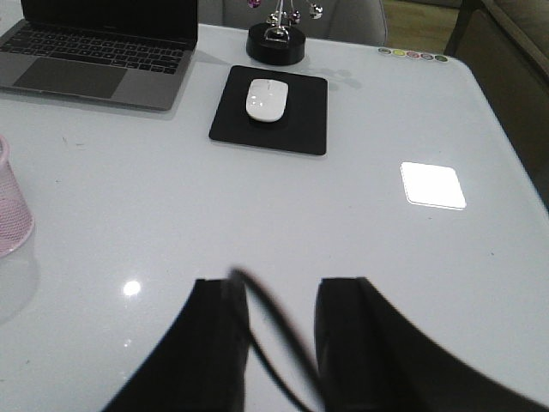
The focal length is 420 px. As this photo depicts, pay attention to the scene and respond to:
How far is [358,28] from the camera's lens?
87.0 cm

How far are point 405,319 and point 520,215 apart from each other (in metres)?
0.529

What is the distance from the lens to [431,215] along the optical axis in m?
0.519

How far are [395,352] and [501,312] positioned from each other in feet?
1.384

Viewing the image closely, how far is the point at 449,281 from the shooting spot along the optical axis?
0.453m

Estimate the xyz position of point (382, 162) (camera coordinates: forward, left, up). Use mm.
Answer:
(582, -152, 46)

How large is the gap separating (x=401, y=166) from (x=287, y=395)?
34.9 cm

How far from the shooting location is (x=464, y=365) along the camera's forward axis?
7.3cm

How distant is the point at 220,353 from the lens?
0.082 metres

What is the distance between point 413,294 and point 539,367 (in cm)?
12.5

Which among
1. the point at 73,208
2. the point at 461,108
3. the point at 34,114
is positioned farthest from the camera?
the point at 461,108

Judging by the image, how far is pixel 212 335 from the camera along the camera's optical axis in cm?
8.6

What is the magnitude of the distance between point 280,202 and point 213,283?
40.3cm

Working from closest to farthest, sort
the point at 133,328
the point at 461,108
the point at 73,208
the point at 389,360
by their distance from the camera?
the point at 389,360, the point at 133,328, the point at 73,208, the point at 461,108

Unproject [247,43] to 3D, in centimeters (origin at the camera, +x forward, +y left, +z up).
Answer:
(75.5, 4.3, 27.2)

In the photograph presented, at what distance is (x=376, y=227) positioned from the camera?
494mm

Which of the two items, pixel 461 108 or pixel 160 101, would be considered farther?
pixel 461 108

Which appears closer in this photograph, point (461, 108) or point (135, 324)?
point (135, 324)

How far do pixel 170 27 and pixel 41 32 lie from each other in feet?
0.687

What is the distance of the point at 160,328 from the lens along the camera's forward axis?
1.249 ft

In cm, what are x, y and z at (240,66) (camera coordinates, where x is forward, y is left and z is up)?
(71.5, 5.3, 21.9)

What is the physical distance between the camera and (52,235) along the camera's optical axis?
1.438 ft

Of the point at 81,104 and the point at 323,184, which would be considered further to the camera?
the point at 81,104
